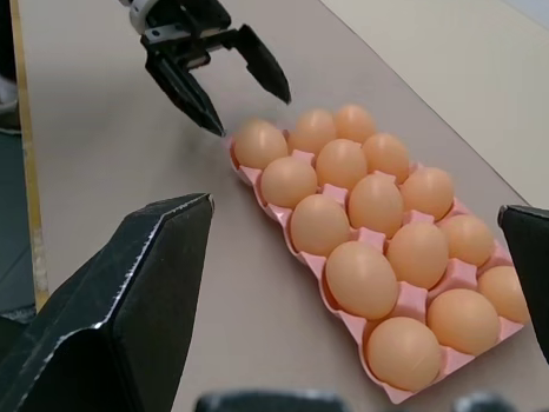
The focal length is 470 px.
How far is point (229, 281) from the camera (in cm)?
30.3
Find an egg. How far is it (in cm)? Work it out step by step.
Position in the image: (463, 318)
Edges: (444, 293), (485, 350)
Size in pixels = √((485 - 444)² + (350 - 293)²) = 70 px
Physical size ≈ 3.9 cm
Distance = focal length × physical size / size in pixels = 470 × 3.9 / 70 = 26.2 cm
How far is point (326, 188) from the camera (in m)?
0.34
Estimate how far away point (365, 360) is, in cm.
25.4
